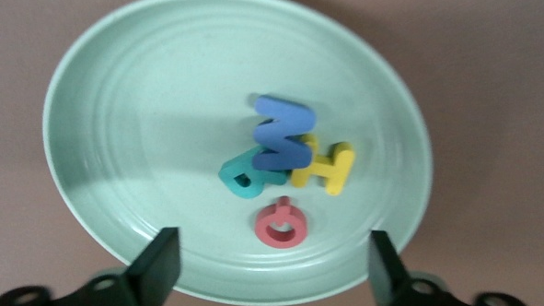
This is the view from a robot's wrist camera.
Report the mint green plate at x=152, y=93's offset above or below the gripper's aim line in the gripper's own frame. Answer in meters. Shift 0.072 m up.
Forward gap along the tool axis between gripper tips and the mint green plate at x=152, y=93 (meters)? Looks like 0.031 m.
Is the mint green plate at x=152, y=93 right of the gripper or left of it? The answer is left.
